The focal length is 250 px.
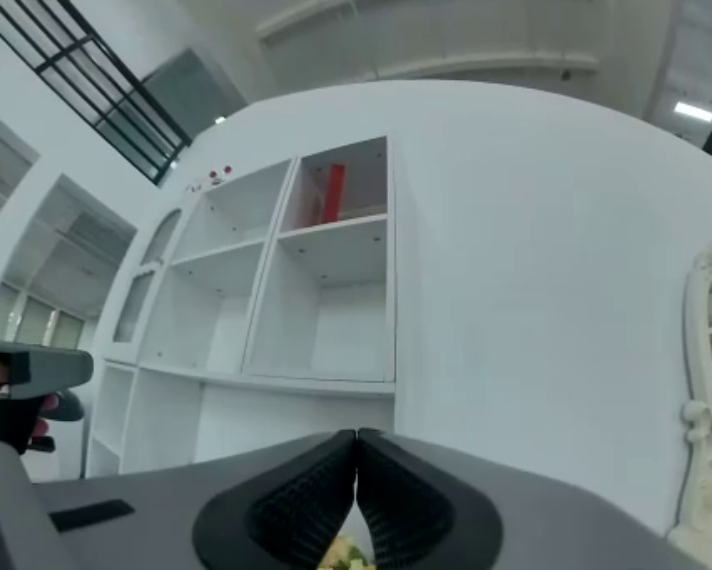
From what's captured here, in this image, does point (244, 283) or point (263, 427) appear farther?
point (244, 283)

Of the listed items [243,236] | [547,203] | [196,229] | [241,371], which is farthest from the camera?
[243,236]

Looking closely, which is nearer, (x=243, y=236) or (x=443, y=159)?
(x=443, y=159)

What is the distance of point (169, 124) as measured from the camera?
2142 mm

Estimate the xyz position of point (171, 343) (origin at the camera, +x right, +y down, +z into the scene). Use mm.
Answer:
(-562, 169, 657)

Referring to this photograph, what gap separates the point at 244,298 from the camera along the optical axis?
2.793 ft

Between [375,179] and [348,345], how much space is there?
1.653ft

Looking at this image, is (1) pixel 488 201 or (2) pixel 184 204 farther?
(2) pixel 184 204

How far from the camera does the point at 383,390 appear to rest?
0.337 m

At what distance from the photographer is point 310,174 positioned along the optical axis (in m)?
0.750

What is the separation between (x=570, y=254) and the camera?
1.901 ft

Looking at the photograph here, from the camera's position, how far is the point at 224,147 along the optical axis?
1.757 m

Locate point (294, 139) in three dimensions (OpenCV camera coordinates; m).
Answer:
(-0.352, -0.848, 1.358)

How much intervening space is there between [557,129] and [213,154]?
224.2cm

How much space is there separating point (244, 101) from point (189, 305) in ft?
12.665

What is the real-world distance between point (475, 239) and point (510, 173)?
1.077 ft

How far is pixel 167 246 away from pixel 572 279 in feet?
3.974

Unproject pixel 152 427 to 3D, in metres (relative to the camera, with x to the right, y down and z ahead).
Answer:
(-0.580, 0.392, 0.539)

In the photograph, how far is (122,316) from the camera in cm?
67.6

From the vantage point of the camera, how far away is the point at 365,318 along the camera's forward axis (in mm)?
674

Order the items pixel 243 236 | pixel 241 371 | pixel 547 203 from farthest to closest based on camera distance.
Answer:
pixel 243 236 → pixel 547 203 → pixel 241 371

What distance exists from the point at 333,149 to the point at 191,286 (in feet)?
2.033

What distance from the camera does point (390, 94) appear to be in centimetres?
131.3
